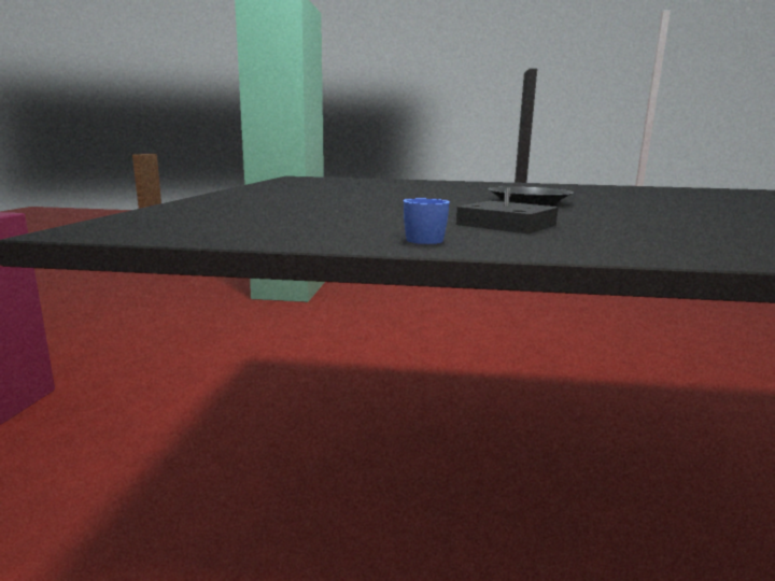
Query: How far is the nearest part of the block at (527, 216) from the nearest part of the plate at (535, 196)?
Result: 6.6 inches
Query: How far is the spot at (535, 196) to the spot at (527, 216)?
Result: 11.8 inches
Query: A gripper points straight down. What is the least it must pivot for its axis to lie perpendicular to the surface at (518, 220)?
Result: 90°
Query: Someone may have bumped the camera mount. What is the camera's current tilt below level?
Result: 16°
